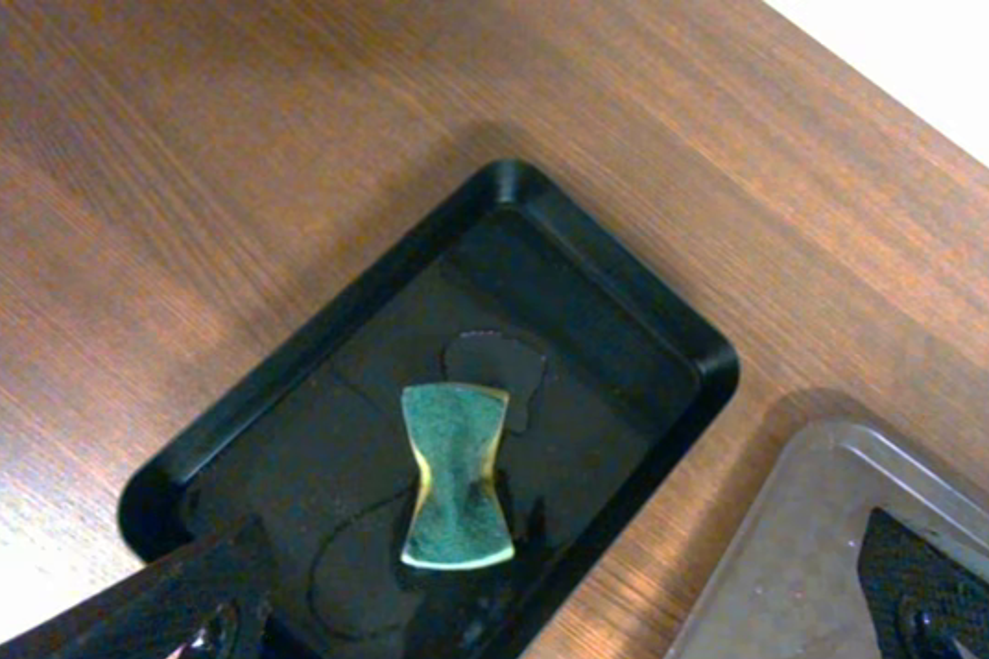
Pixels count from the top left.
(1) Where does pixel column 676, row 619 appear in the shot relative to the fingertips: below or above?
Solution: below
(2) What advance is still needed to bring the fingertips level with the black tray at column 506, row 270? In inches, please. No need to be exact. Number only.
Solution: 11
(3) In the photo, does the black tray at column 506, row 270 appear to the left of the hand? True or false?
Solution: true
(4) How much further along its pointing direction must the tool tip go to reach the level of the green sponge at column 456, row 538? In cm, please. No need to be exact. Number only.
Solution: 15
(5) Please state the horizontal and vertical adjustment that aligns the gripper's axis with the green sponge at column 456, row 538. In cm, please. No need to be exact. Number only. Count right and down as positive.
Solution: -6, 15
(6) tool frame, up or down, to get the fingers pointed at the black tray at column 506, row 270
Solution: down
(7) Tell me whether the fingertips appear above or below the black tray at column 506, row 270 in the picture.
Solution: below
